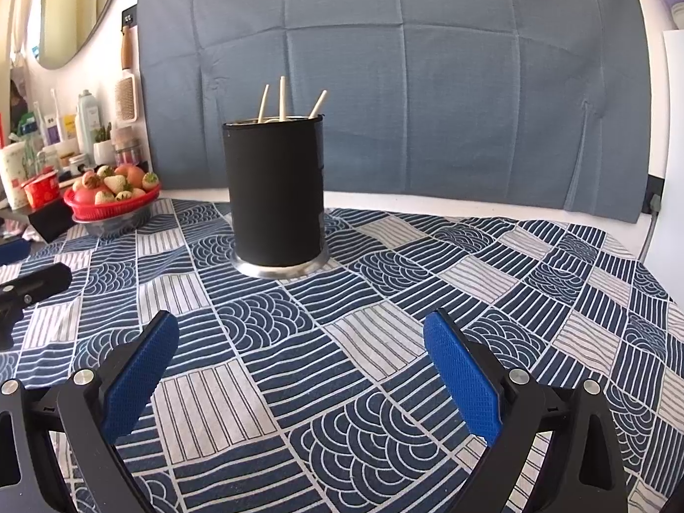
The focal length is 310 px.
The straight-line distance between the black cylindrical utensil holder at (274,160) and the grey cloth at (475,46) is 41.0 centimeters.
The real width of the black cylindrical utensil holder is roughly 9.8 centimeters.
